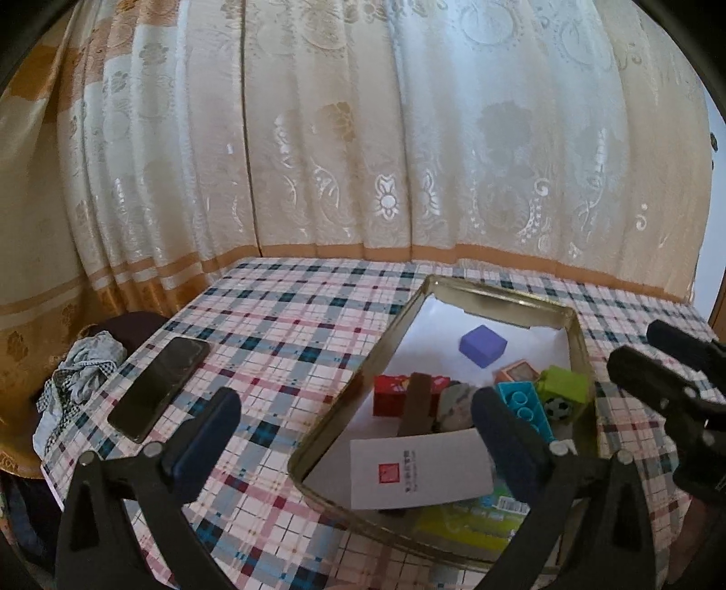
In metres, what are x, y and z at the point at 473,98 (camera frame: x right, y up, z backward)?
(0.191, 0.341, -0.320)

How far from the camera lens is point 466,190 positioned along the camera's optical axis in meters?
0.412

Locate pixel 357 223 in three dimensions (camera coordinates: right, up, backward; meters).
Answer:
(0.004, 0.159, -0.489)

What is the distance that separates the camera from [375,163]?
405 millimetres

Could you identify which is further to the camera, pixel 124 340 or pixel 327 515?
pixel 124 340

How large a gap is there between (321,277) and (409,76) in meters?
0.368

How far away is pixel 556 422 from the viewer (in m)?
0.177

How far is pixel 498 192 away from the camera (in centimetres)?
39.1

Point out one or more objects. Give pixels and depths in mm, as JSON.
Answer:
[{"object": "green printed packet", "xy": [472, 522], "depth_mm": 115}, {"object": "purple block", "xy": [482, 345], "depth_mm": 265}, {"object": "checked counter", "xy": [282, 327], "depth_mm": 353}, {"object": "dark phone", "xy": [159, 381], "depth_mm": 258}, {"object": "gold tin tray", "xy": [359, 377], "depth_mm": 212}, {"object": "patterned curtain", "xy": [363, 136], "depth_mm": 380}]

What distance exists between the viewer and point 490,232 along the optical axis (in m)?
0.438

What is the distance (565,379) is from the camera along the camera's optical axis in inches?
6.75

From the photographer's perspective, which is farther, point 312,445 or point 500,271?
point 500,271

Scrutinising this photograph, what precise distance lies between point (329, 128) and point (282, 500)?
1.650 ft

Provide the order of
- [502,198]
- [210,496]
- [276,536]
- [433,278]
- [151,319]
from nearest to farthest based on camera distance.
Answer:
[276,536], [210,496], [433,278], [502,198], [151,319]

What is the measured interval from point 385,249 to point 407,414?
0.375 meters

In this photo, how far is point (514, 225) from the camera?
409 millimetres

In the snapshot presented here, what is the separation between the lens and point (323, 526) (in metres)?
0.149

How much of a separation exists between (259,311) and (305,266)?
158mm
